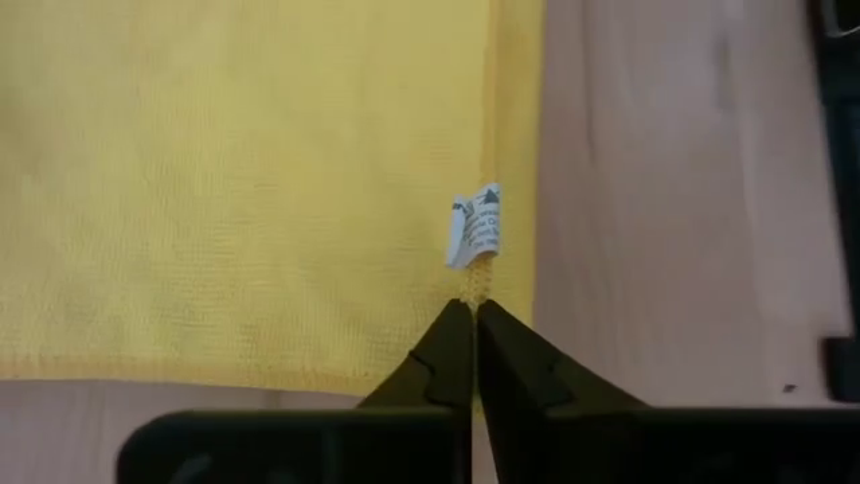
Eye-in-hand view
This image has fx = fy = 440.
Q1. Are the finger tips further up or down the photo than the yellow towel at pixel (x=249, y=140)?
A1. down

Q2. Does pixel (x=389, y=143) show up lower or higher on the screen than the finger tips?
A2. higher

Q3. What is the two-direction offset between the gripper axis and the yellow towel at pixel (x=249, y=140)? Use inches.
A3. left 2.7 in; up 1.6 in

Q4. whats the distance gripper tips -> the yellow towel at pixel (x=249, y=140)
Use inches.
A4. 3.5 in

